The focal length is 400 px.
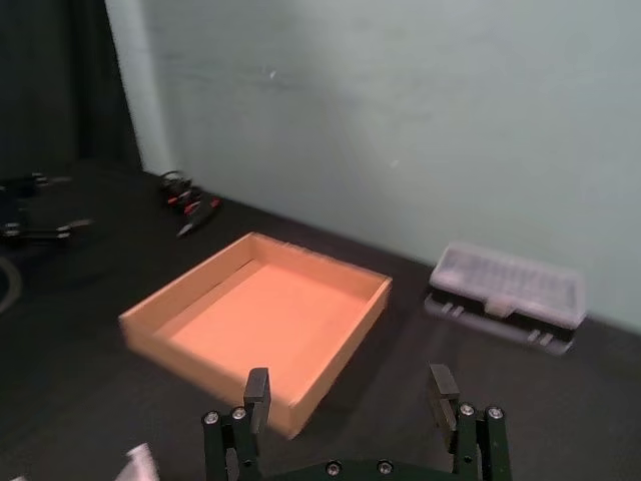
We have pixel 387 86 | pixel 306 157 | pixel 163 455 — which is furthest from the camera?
pixel 306 157

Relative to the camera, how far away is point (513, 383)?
1.255 ft

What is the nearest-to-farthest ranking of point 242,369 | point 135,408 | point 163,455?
point 163,455 < point 135,408 < point 242,369

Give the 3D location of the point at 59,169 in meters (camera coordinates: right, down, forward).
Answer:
(-0.539, -0.148, 0.809)

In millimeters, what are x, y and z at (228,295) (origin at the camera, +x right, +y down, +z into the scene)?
(-109, 65, 475)

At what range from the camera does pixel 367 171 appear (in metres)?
0.857

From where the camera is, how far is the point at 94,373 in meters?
0.365

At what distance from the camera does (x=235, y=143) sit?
40.60 inches

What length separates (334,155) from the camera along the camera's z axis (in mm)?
885

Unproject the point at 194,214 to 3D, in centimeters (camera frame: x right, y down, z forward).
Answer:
(-19.4, -4.1, 61.2)

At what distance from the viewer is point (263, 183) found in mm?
1037

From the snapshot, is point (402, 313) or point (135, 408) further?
point (402, 313)

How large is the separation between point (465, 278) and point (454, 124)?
38.0cm

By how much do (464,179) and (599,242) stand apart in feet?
0.817

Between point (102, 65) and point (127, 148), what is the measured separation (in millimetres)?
213

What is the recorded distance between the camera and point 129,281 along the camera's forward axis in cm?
49.1

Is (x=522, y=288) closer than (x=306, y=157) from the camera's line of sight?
Yes

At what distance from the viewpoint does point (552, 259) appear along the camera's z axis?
2.374 feet

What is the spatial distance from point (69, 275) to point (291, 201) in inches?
23.16

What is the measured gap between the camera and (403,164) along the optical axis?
80.6cm

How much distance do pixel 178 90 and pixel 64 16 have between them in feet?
0.938

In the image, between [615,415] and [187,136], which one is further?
[187,136]

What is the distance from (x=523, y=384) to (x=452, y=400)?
0.293 m
